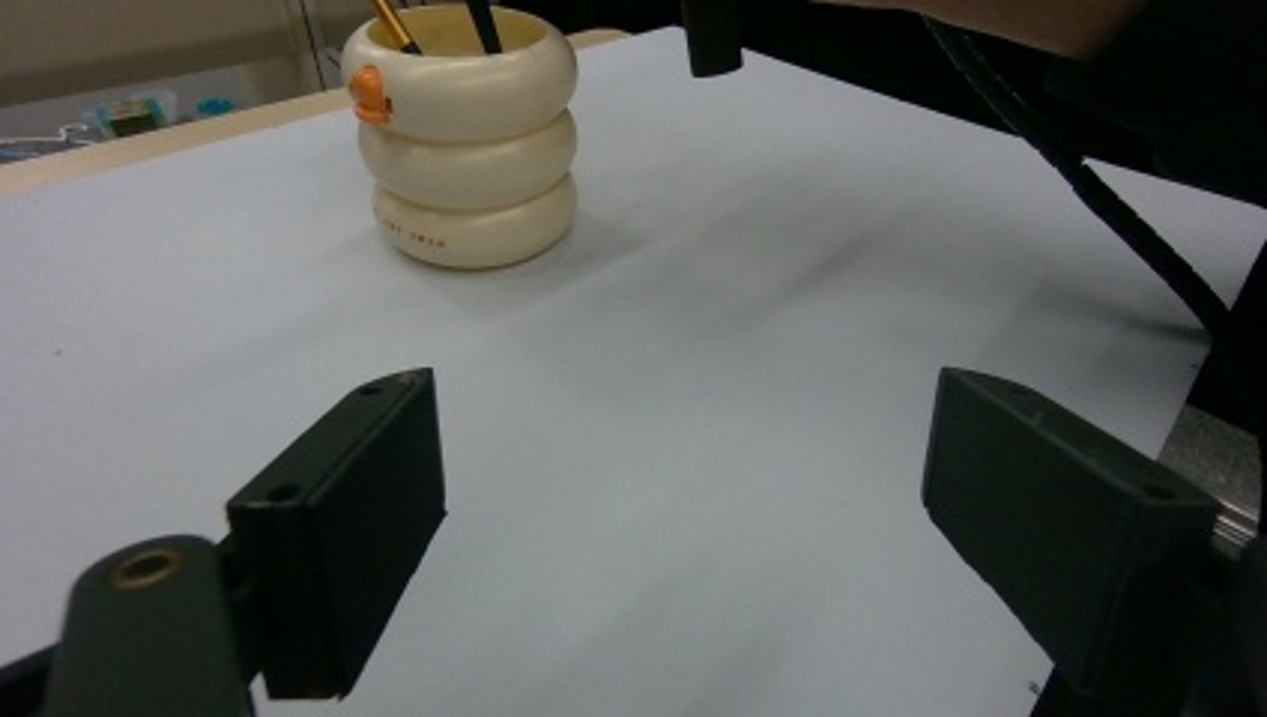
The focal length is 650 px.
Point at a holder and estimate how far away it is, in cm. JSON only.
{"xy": [461, 135], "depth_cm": 26.4}
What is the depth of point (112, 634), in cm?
5.1
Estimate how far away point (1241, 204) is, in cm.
41.7
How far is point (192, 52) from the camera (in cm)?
131.5
